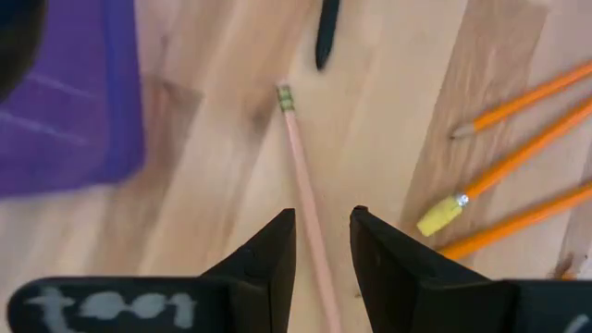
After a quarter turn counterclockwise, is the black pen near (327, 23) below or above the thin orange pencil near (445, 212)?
below
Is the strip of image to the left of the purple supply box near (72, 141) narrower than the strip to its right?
yes
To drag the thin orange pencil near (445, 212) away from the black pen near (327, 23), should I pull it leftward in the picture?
no
